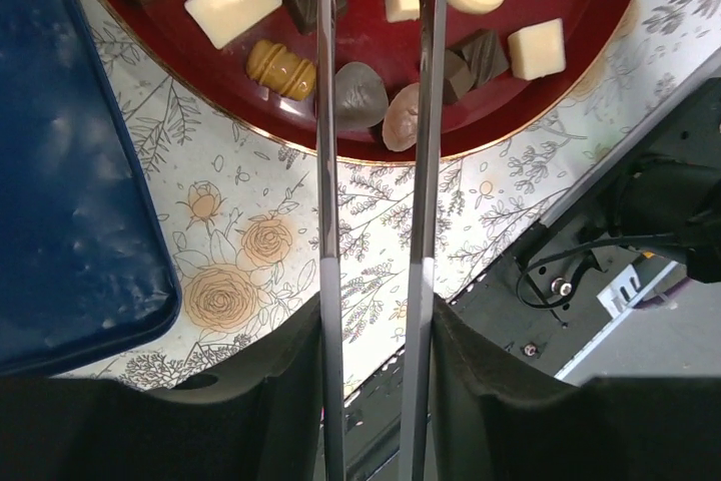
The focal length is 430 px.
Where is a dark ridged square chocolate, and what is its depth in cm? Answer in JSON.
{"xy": [478, 49], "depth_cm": 22.5}
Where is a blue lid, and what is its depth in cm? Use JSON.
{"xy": [68, 288], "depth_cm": 21.1}
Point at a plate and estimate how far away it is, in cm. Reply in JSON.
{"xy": [499, 109], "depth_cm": 25.4}
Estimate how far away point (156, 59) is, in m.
0.174
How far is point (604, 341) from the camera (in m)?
0.347
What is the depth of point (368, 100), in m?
0.211
